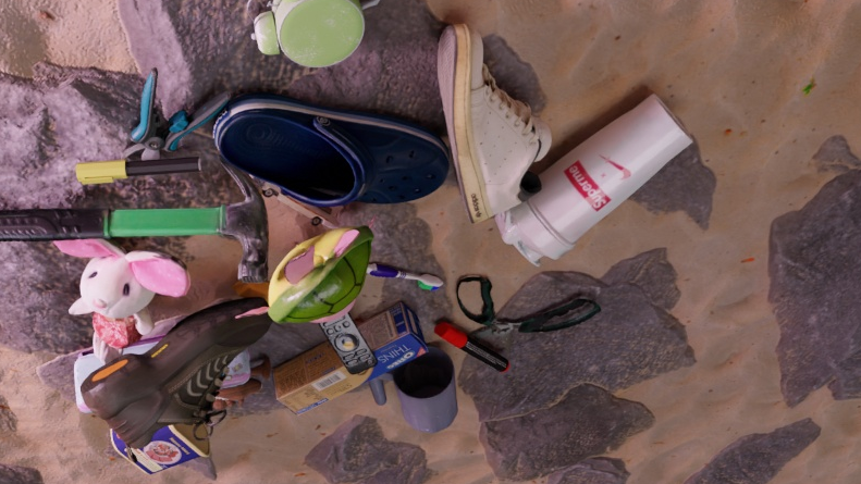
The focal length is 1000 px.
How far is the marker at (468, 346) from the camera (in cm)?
135.1
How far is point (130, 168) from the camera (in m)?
0.996
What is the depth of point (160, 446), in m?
1.338
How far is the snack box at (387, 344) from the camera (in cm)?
130.6
